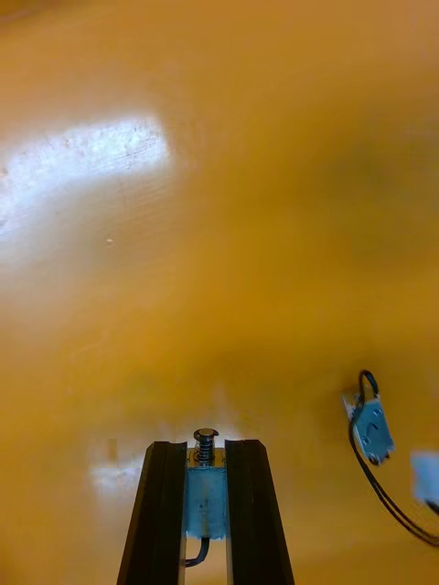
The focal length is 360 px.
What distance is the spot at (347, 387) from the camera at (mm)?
126 millimetres
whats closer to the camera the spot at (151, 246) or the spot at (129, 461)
the spot at (151, 246)
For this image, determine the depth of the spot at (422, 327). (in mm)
120 millimetres
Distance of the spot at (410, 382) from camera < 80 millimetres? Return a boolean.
false
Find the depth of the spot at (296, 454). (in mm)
134 millimetres
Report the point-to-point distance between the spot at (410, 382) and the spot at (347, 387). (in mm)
22 millimetres
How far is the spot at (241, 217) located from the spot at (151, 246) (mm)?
30 millimetres
